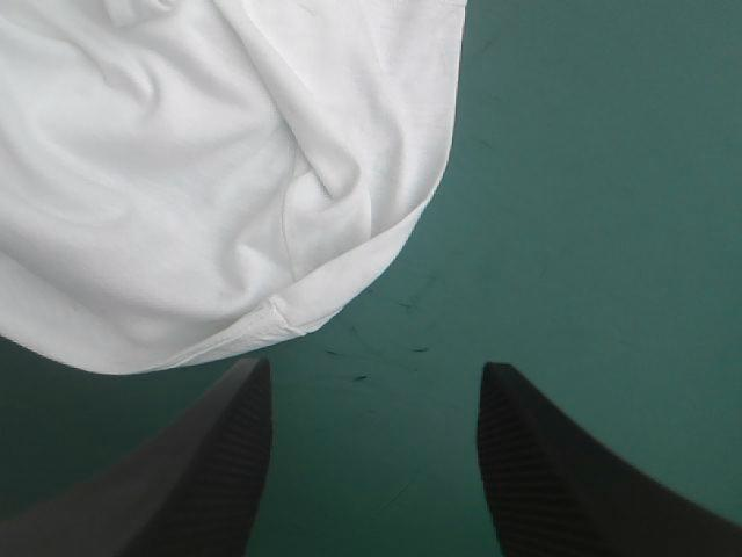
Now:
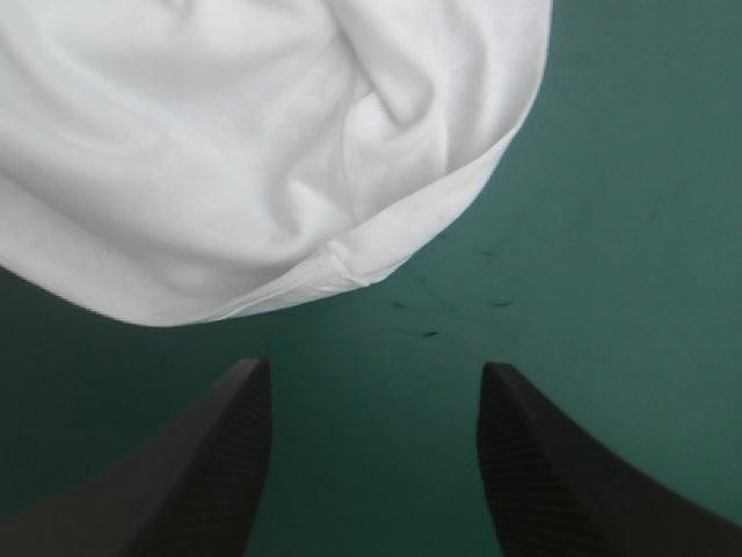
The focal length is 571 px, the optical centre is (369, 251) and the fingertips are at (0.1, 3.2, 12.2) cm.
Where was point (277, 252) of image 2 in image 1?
[225, 306]
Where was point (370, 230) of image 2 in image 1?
[305, 286]
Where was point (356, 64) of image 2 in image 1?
[296, 148]
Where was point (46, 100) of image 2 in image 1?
[31, 178]
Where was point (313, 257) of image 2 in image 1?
[256, 310]
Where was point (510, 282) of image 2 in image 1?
[427, 331]
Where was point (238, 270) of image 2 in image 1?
[190, 324]
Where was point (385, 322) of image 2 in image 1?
[320, 367]
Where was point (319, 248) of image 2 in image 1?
[262, 303]
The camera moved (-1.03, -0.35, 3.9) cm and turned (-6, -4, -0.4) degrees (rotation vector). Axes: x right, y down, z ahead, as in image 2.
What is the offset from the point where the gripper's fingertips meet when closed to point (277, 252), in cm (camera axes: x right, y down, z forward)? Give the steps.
In image 1: (225, 306)
Lens distortion: small, but the parallax is too slight for a reliable depth
Depth by eye ≈ 21.2 cm
Right of the camera = (x - centre x) * depth / focal length = (277 - 369) * 21.2 / 571 = -3.4 cm
Down from the camera = (y - centre y) * depth / focal length = (252 - 251) * 21.2 / 571 = 0.0 cm
Offset = (right, down, depth) - fingertips = (-3.4, 0.0, 21.2) - (0.1, 3.2, 12.2) = (-3.5, -3.2, 9.0) cm
Between the fingers? no
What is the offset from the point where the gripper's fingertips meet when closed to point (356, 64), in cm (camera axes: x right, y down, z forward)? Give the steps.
In image 1: (296, 148)
Lens distortion: small
With the camera's turn undone = (296, 148) rotated by (6, 4, 0.4) degrees = (336, 85)
Disparity in y = 85 - 64 = 21 px
Pixels from centre = 85 - 251 = -166 px
Depth = (focal length * move down - pixels from centre * move ahead) / disparity = (571 * (-0.35) - (-166) * 3.9) / 21 = (-199.85 - (-647.4)) / 21 = 447.55 / 21 = 21.3 cm
Right of the camera = (x - centre x) * depth / focal length = (356 - 369) * 21.3 / 571 = -0.5 cm
Down from the camera = (y - centre y) * depth / focal length = (64 - 251) * 21.3 / 571 = -7.0 cm
Offset = (right, down, depth) - fingertips = (-0.5, -7.0, 21.3) - (0.1, 3.2, 12.2) = (-0.6, -10.2, 9.1) cm
Between the fingers? no
